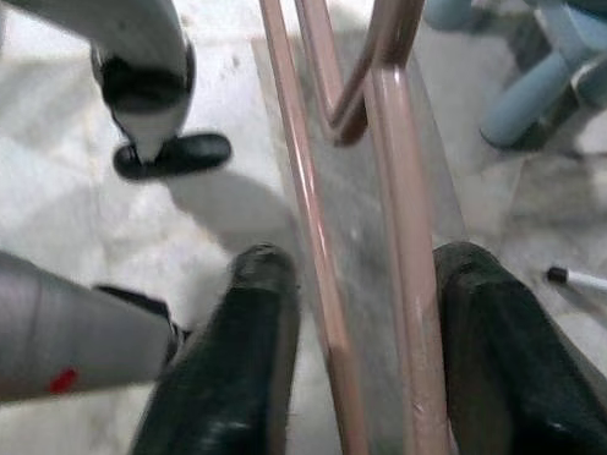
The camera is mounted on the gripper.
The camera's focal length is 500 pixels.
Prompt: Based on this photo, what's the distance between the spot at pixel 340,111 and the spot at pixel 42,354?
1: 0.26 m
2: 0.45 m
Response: 1

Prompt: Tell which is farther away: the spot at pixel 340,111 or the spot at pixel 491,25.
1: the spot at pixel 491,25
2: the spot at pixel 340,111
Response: 1

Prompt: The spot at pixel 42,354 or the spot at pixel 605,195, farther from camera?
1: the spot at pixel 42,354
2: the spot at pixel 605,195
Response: 2

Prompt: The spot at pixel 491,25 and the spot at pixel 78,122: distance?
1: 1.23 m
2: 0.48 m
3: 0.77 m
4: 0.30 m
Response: 3

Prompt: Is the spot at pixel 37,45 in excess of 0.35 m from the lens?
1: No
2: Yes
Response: 2

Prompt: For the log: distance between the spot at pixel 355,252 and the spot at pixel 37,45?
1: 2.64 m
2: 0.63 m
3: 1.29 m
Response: 2

